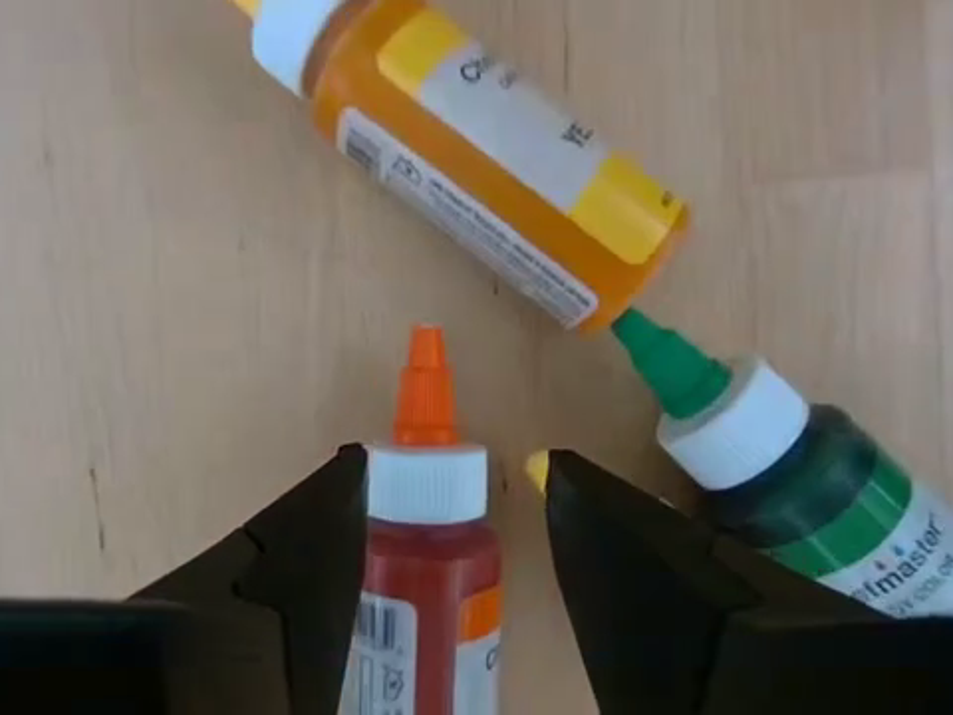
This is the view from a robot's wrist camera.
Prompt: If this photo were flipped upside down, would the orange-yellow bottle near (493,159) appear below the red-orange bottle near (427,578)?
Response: Yes.

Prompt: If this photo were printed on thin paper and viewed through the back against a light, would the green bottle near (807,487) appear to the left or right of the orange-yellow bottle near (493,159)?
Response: Left.

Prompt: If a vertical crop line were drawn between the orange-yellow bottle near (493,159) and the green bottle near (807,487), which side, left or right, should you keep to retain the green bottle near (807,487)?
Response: Right.

